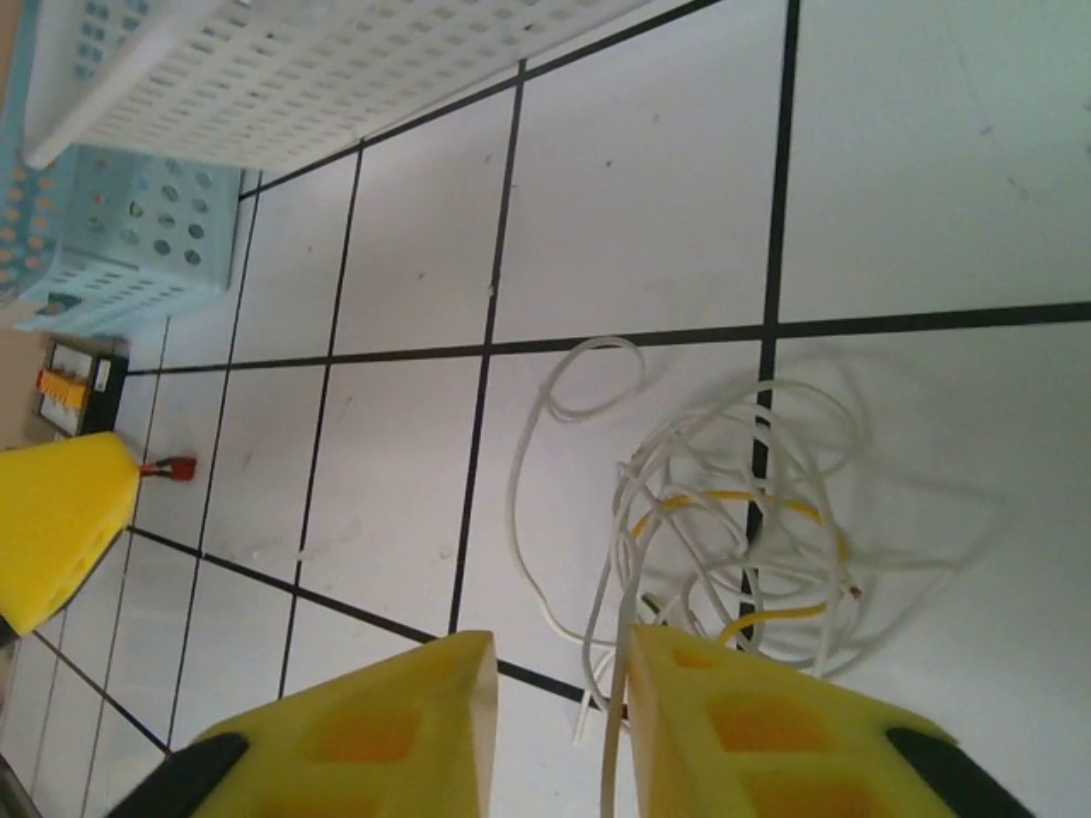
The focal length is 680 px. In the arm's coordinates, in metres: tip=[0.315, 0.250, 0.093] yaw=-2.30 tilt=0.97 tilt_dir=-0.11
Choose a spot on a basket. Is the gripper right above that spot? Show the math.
Basket: pixel (248, 84)
Where the gripper would land: (789, 638)
Error right in the picture: about -0.134 m
Error up in the picture: about 0.179 m
Picture right, in the arm's axes = (cos(yaw), sin(yaw)) = (cos(-2.30), sin(-2.30)) = (-0.666, -0.746)
Picture up, in the arm's axes = (-sin(yaw), cos(yaw)) = (0.746, -0.666)
Move = error right * picture right + error up * picture up = -0.134 * (-0.666, -0.746) + 0.179 * (0.746, -0.666) = (0.223, -0.019) m
New position = tip + move = (0.315, 0.250) + (0.223, -0.019) = (0.538, 0.231) m
Distance to move = sqrt(0.223^2 + (-0.019)^2) = 0.224 m
Lined up (within 0.02 m)? 0.224 >= 0.02, so no
